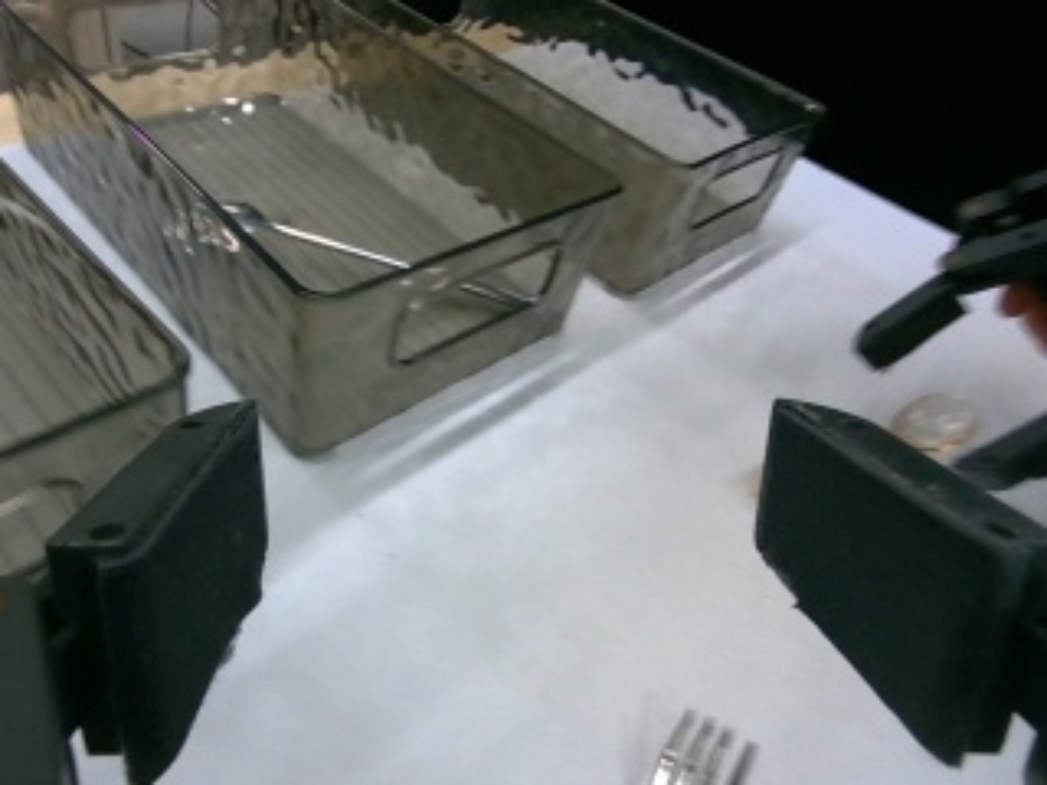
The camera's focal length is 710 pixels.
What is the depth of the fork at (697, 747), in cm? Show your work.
Actual size: about 2.8 cm
Opposite edges: (665, 747), (754, 747)
Size in pixels = 754 - 665 = 89 px
Distance = focal length * actual size / size in pixels = 710 * 2.8 / 89 = 22.3 cm
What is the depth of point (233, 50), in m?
0.411
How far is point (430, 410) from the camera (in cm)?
28.5
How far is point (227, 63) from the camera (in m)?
0.413
